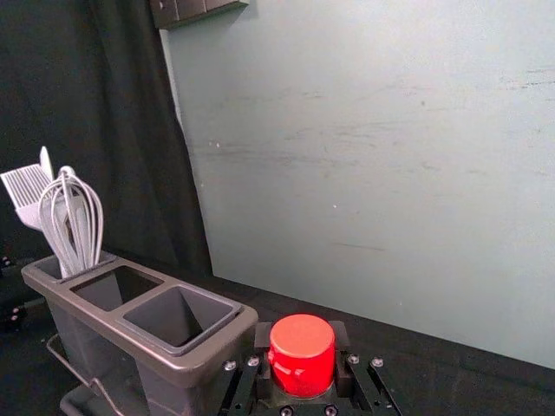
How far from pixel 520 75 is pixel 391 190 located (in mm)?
271

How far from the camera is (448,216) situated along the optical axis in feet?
2.061

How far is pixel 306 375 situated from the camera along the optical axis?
0.124 m

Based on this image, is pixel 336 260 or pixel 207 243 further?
pixel 207 243

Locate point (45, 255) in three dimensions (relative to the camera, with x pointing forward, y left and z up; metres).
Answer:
(0.767, 0.524, -0.106)

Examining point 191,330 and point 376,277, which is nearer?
point 191,330

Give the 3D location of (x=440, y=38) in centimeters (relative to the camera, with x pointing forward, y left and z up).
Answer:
(54.7, -26.4, 27.6)

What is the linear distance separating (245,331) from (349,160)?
56.0 cm

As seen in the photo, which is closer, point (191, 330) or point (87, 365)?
point (191, 330)

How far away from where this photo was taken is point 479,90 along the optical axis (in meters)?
0.541

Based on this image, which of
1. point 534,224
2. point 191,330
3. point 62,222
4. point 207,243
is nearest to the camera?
point 191,330

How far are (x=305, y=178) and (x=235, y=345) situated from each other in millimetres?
610

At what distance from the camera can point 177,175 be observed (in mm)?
930

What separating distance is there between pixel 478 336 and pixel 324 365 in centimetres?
69.2

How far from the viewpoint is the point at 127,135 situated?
861 mm

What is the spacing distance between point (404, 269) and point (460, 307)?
0.126 meters

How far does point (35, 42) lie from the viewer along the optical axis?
70.6 centimetres

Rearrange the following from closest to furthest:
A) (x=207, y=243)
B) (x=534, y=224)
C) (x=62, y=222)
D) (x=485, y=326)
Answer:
1. (x=62, y=222)
2. (x=534, y=224)
3. (x=485, y=326)
4. (x=207, y=243)

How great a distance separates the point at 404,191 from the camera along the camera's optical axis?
65.9 centimetres

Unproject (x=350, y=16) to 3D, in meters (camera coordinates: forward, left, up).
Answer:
(0.610, -0.133, 0.346)

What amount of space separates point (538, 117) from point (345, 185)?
340mm

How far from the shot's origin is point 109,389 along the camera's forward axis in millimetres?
311

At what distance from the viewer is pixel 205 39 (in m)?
0.798
